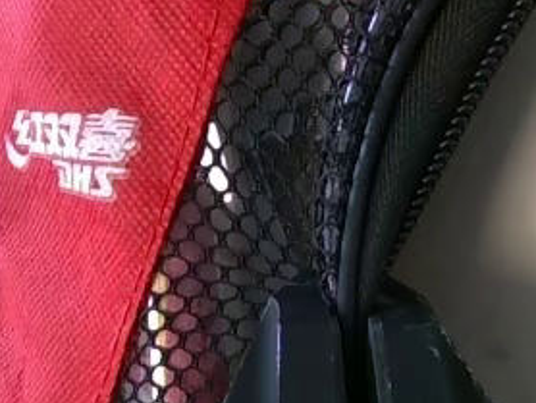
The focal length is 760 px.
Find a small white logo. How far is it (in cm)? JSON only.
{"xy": [87, 149], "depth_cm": 12.7}
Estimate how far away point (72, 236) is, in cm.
13.3
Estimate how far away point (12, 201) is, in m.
0.142
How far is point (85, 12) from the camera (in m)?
0.126
